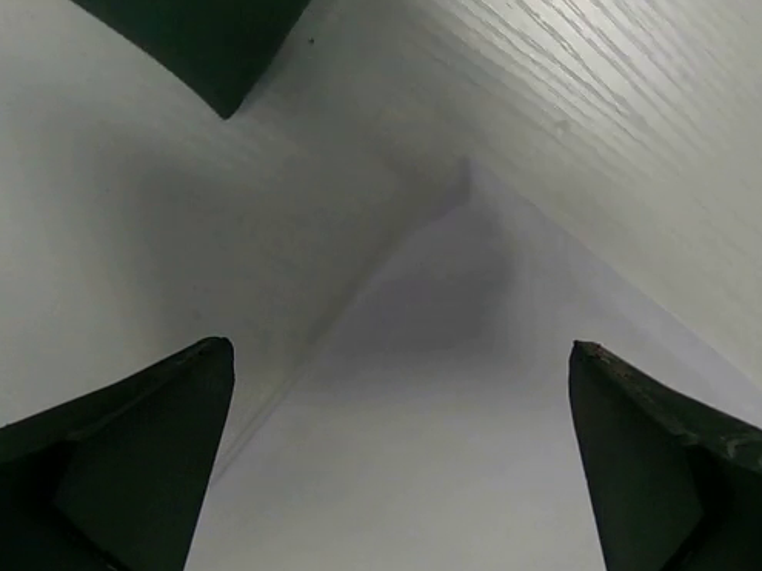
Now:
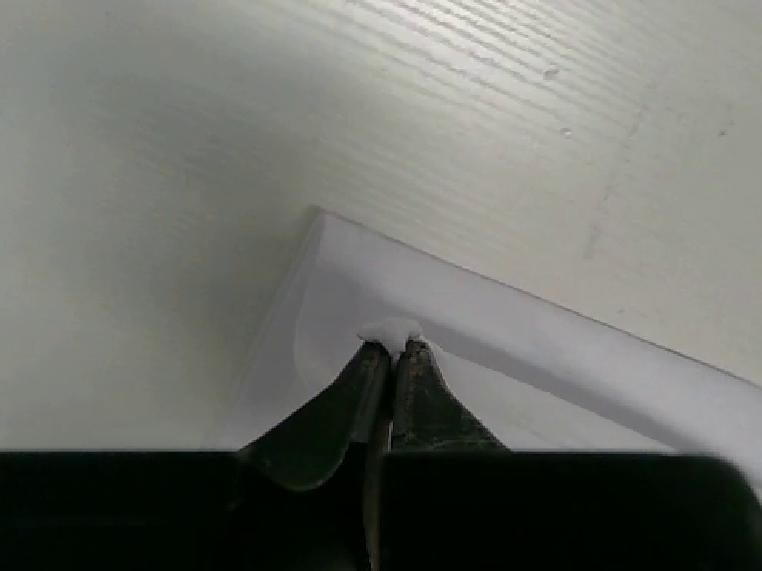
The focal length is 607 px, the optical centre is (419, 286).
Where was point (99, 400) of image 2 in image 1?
hidden
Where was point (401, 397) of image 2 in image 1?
on the gripper
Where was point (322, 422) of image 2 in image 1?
on the gripper
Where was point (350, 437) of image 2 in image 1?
on the gripper
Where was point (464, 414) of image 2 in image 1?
on the gripper
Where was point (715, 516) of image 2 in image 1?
on the gripper
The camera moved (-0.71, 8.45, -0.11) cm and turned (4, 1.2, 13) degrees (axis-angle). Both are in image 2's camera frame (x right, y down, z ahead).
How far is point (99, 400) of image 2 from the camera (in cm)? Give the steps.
Match in image 1: hidden, so can't triangulate
Estimated depth ≈ 21.6 cm
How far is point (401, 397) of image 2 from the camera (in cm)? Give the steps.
Match in image 1: it moves with the camera, so can't triangulate
Estimated depth ≈ 10.3 cm
